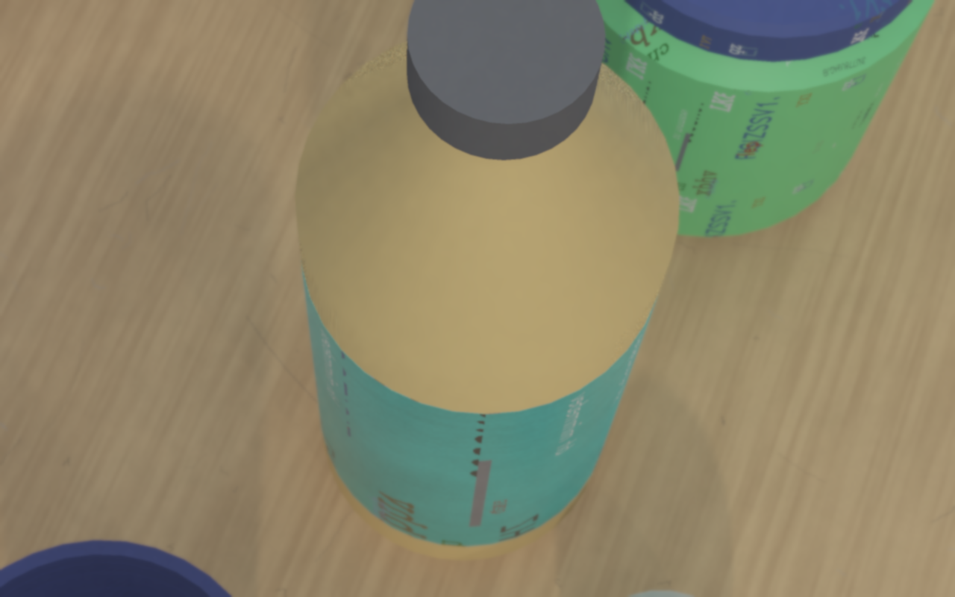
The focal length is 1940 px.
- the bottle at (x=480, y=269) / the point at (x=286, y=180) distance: 7 inches
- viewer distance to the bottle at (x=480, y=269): 13 inches
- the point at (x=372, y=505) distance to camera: 18 inches
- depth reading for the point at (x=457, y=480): 16 inches
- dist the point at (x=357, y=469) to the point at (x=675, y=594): 3 inches
